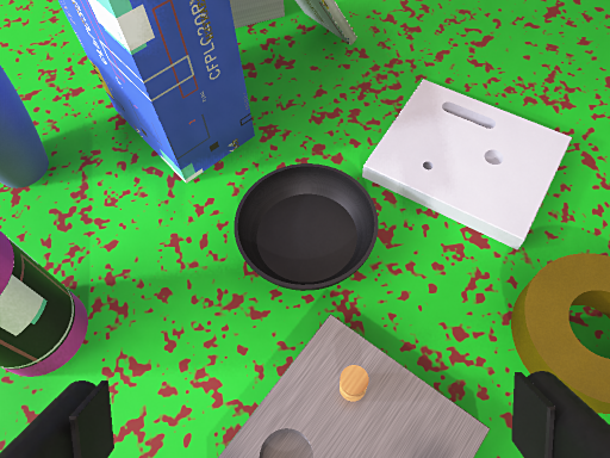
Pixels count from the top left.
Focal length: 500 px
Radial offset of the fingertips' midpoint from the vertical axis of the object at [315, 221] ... 10.3 centimeters
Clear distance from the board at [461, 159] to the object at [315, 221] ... 1.7 centimeters
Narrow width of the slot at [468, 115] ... 0.8 centimeters
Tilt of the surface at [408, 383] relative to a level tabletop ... 0°
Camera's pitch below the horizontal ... 60°
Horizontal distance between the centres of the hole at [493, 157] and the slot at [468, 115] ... 3.3 centimeters
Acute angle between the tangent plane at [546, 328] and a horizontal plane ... 0°
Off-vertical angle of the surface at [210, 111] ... 0°
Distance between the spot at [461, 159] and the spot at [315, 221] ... 9.0 centimeters
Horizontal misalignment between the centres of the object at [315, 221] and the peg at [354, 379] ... 8.3 centimeters
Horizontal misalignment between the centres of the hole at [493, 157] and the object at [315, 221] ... 11.4 centimeters
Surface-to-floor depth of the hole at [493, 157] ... 0.6 centimeters
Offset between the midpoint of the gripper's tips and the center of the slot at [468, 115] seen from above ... 20.2 centimeters
